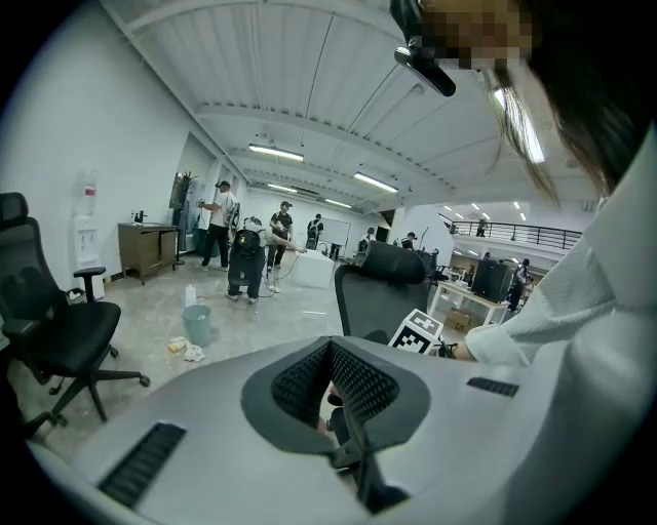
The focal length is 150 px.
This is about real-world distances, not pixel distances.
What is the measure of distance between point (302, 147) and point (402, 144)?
2.173 m

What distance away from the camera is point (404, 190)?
406.8cm

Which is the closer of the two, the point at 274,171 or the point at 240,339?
the point at 240,339

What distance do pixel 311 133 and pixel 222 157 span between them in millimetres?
2738

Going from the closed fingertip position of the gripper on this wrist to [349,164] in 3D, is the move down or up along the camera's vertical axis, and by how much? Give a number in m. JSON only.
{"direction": "up", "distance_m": 2.498}

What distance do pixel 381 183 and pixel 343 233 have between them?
92.65 inches

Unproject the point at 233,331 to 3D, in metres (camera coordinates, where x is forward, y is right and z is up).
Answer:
(1.263, -0.896, -0.666)

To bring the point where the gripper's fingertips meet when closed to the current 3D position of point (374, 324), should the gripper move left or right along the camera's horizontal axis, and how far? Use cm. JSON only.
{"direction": "right", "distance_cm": 17.6}

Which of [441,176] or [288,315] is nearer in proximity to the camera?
[288,315]

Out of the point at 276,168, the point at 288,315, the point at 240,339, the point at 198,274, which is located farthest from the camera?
the point at 276,168

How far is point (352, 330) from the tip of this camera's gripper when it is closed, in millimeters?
502

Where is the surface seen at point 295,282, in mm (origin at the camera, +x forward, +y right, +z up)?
(3074, -673, -426)

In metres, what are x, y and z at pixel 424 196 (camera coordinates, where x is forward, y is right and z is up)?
(3.830, 2.727, 1.857)

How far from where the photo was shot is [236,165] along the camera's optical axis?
4.202 metres

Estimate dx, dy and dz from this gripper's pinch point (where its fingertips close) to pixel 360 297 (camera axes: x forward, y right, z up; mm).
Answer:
(506, 123, -96)

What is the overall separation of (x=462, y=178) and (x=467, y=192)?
47.0 centimetres

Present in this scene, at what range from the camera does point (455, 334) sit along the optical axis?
198.9 cm

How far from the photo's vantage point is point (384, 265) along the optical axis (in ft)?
2.089

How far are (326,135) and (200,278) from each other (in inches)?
124.81

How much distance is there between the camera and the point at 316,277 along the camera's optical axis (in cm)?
305.5

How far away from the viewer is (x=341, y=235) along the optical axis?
214.63 inches

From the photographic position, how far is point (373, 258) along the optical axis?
60.8cm

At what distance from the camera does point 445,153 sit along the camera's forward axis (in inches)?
78.63

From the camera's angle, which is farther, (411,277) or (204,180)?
(204,180)

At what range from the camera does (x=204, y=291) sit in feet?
5.816

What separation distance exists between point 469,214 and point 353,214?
404.5 cm

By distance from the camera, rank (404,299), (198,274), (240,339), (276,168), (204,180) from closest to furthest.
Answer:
(404,299), (240,339), (198,274), (204,180), (276,168)
